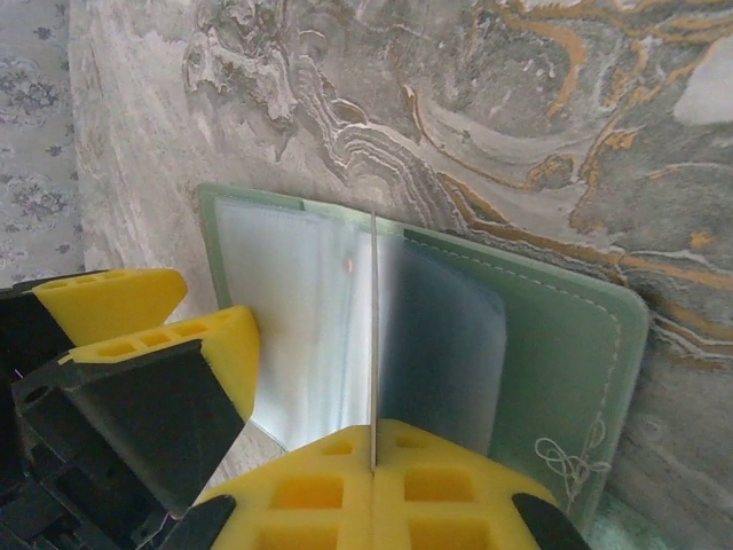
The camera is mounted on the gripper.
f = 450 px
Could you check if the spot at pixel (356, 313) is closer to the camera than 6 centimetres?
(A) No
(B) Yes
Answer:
A
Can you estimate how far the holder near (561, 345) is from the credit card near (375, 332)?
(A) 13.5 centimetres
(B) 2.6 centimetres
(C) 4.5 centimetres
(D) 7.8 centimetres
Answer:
C
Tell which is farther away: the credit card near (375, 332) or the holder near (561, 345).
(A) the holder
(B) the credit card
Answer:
B
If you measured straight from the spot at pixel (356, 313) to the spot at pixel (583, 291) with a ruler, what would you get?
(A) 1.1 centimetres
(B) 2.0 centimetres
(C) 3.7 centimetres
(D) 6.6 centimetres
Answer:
D
